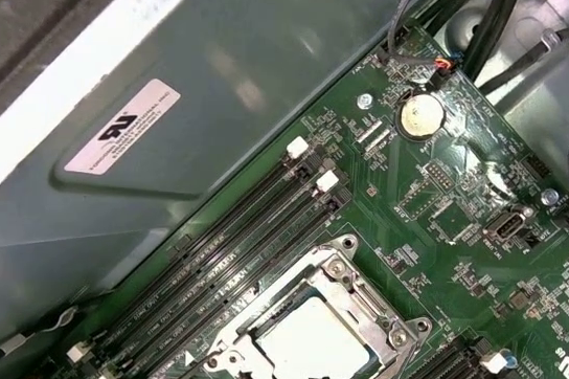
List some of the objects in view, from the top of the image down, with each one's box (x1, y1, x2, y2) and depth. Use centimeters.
black RAM slot: [97, 163, 288, 345]; 21.5 cm
black RAM slot: [107, 183, 299, 356]; 21.6 cm

